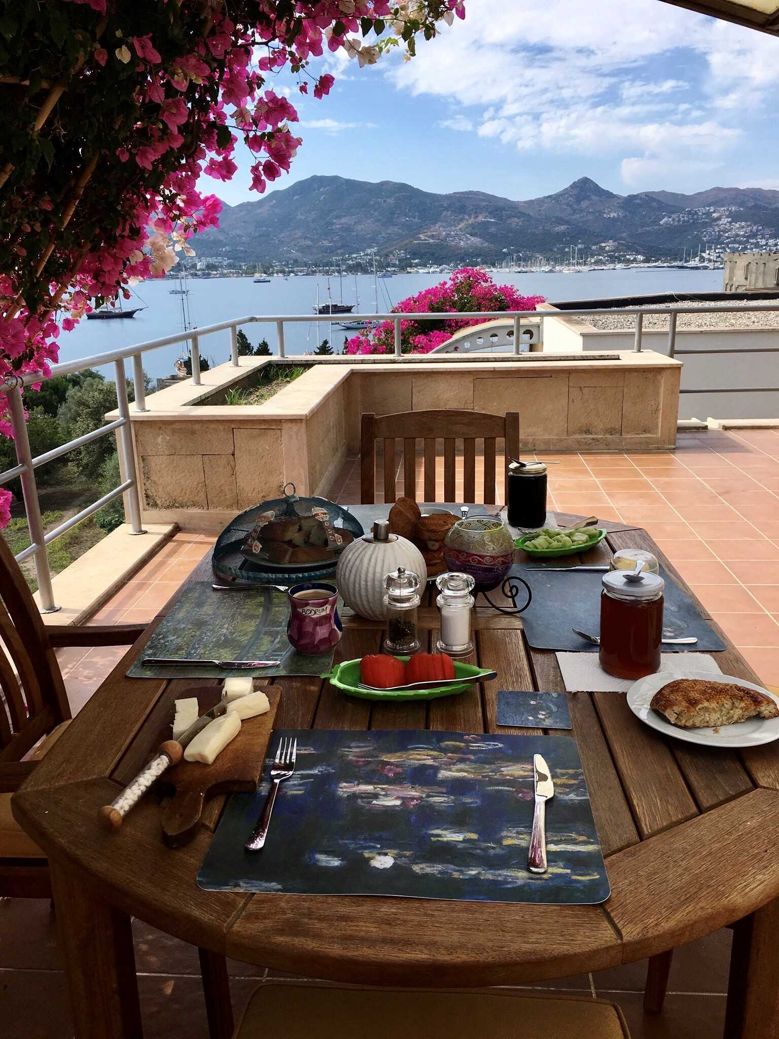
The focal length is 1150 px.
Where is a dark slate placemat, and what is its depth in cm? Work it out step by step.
Pixel: (416, 820)
Edge pixels: (219, 823), (590, 820)
Apparent size = √((590 - 219)² + (823 - 820)²) = 371 px
Real size ≈ 41.3 cm
Depth = focal length · real size / apparent size = 1150 · 41.3 / 371 = 128.0 cm
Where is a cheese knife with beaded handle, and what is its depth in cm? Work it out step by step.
Pixel: (156, 768)
Edge pixels: (104, 822), (224, 699)
Apparent size = √((224 - 104)² + (822 - 699)²) = 172 px
Real size ≈ 19.9 cm
Depth = focal length · real size / apparent size = 1150 · 19.9 / 172 = 133.1 cm
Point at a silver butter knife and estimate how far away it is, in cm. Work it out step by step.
Pixel: (210, 663)
Edge pixels: (141, 662), (278, 664)
Apparent size = √((278 - 141)² + (664 - 662)²) = 137 px
Real size ≈ 19.6 cm
Depth = focal length · real size / apparent size = 1150 · 19.6 / 137 = 164.5 cm
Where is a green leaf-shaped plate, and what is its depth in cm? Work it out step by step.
Pixel: (430, 692)
Edge pixels: (322, 676), (478, 680)
Apparent size = √((478 - 322)² + (680 - 676)²) = 156 px
Real size ≈ 21.1 cm
Depth = focal length · real size / apparent size = 1150 · 21.1 / 156 = 155.5 cm
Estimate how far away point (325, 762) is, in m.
1.391
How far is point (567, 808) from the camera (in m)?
1.300
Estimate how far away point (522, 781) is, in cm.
134.8
